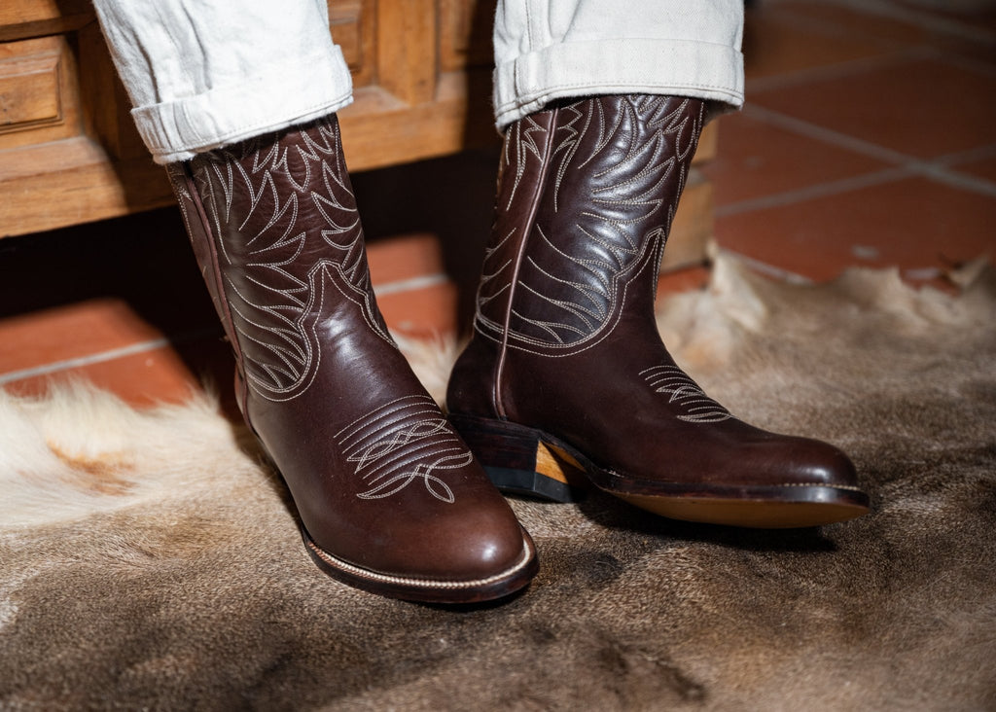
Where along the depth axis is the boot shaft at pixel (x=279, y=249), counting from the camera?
106.1 cm

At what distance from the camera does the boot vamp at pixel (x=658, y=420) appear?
107.5 cm

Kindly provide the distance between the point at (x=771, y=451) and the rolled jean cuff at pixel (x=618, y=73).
27.8 cm

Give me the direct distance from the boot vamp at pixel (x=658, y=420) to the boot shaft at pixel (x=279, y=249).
27.6 cm

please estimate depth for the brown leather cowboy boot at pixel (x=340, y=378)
107.6 cm

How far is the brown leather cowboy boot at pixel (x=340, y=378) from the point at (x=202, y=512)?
15.2 cm

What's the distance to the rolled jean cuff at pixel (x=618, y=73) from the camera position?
109.2 cm

